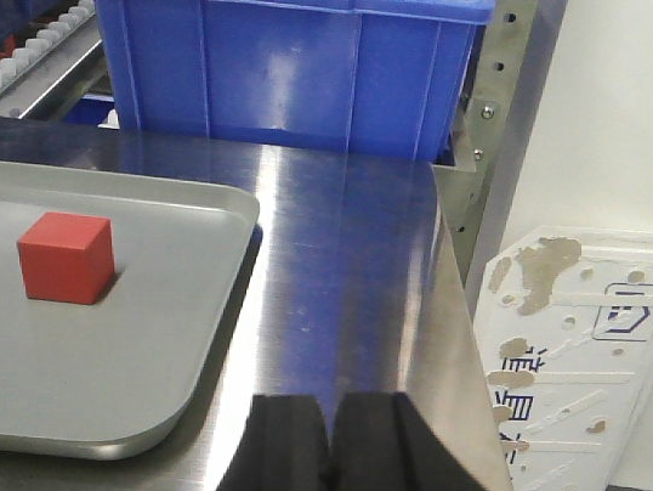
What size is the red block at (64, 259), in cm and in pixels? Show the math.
Physical size ≈ 4.7 cm
Endpoints: (60, 300), (70, 214)
Apparent size = √((70 − 60)² + (300 − 214)²) = 87 px
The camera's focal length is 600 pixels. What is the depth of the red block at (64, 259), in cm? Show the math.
Distance = focal length × physical size / apparent size = 600 × 4.7 / 87 = 32.4 cm
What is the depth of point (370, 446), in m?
0.095
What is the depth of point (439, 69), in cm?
53.8
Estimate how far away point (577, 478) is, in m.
1.063
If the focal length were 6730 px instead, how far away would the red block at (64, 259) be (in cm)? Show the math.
Distance = focal length × physical size / apparent size = 6730 × 4.7 / 87 = 363.6 cm
